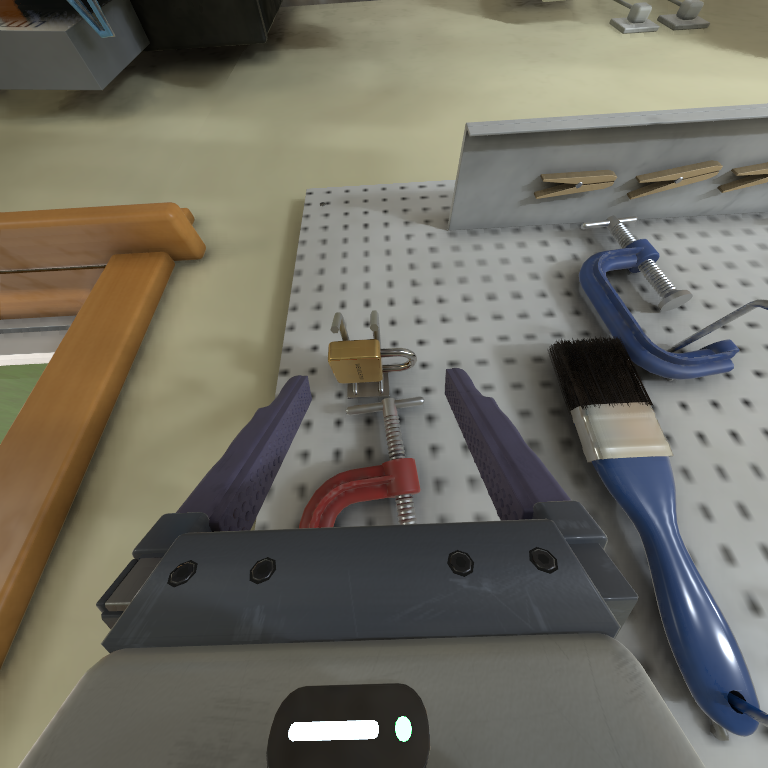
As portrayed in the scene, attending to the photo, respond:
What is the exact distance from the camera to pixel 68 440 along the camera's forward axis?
0.232 metres

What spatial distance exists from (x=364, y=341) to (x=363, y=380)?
0.124 feet

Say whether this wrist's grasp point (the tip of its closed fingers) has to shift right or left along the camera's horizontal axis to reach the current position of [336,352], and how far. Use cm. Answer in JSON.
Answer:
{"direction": "left", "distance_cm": 2.8}

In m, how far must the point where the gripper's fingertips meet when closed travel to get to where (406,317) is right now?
0.129

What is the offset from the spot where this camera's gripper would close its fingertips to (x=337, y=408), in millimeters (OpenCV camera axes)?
(-35, 20, 66)

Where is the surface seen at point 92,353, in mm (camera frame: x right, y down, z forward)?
(-284, -30, 272)

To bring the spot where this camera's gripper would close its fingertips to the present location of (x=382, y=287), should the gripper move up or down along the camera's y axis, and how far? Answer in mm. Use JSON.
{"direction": "up", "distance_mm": 103}

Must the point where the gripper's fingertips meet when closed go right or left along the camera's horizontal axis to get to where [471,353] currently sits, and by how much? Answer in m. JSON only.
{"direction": "right", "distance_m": 0.084}

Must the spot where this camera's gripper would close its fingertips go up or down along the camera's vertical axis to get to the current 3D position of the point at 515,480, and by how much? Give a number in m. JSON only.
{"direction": "down", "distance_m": 0.028}

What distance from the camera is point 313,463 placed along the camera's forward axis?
0.704ft

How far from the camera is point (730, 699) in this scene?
0.136 m

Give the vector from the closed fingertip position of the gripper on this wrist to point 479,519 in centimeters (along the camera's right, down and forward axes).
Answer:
(7.0, 9.4, 2.5)

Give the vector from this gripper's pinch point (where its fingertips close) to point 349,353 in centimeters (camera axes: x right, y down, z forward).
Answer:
(-1.9, -2.1, 1.8)

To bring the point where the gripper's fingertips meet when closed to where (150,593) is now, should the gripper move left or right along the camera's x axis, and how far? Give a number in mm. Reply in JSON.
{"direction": "left", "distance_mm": 37}

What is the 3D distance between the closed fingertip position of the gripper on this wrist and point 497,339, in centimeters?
14.9

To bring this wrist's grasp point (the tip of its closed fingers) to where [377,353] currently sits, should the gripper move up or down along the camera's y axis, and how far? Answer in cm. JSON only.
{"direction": "up", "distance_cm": 2.1}

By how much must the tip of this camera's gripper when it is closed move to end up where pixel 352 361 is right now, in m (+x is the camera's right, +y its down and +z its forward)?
(-0.017, -0.016, 0.020)

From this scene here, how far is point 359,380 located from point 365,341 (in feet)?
0.125

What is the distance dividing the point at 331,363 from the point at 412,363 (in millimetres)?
58

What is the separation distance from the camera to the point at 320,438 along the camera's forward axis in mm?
223
